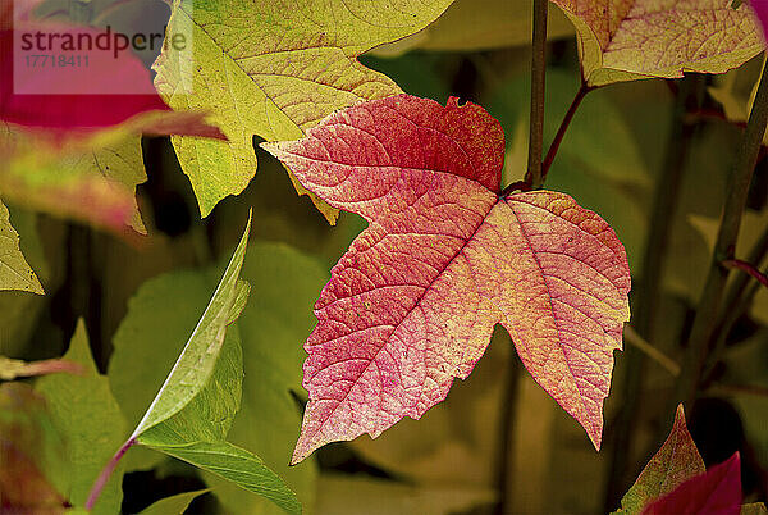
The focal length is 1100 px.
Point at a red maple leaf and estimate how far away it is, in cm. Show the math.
Pixel: (447, 272)
Edges: (288, 141), (600, 408)
Size in the image = √((600 - 288)² + (408 - 141)²) = 411 px
True size ≈ 9.9 cm
Distance from the camera = focal length · true size / size in the image = 1100 · 9.9 / 411 = 26.5 cm
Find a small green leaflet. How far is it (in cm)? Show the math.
Pixel: (201, 345)
Edges: (137, 437), (250, 222)
Size in the image = √((250 - 137)² + (437 - 222)²) = 243 px
True size ≈ 5.6 cm
Distance from the camera = focal length · true size / size in the image = 1100 · 5.6 / 243 = 25.3 cm
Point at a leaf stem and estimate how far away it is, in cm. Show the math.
Pixel: (552, 146)
Edges: (506, 195), (590, 86)
Size in the image = √((590 - 506)² + (195 - 86)²) = 138 px
True size ≈ 3.6 cm
Distance from the camera = focal length · true size / size in the image = 1100 · 3.6 / 138 = 28.7 cm
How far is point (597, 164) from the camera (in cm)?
41.3
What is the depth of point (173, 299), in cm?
39.8
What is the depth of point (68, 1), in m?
0.306
